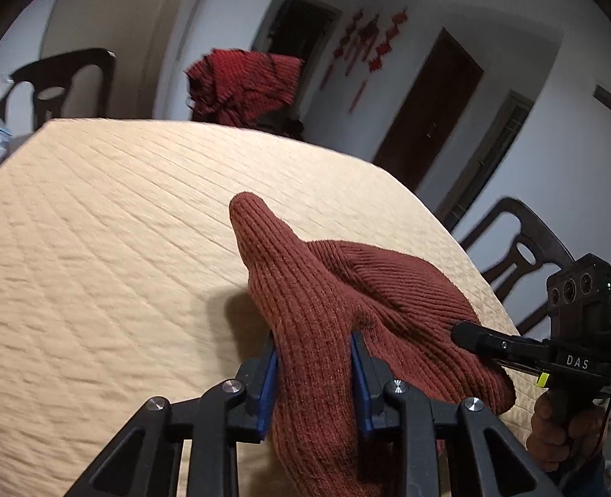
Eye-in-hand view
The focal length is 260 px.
Which object has the greater depth, the point at x=447, y=104 or the beige quilted cover near x=107, y=232?
the point at x=447, y=104

